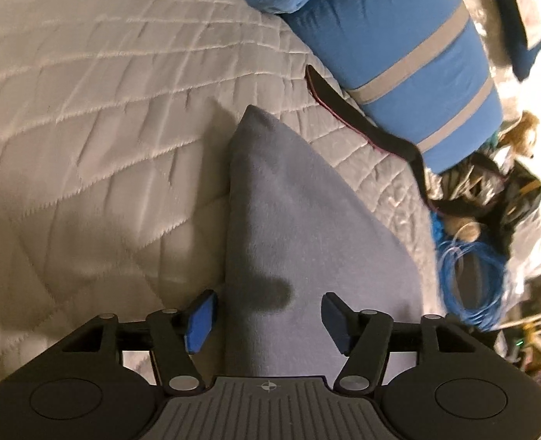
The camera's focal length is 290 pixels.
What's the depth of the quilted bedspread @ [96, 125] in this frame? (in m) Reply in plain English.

It's about 0.138 m away.

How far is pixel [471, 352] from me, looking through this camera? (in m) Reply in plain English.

Somewhere near 0.065 m.

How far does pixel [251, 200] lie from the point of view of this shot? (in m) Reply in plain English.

About 0.173 m from the camera.

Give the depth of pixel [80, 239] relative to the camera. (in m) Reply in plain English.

I'd estimate 0.118 m.

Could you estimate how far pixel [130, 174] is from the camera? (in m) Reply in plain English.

Approximately 0.148 m.

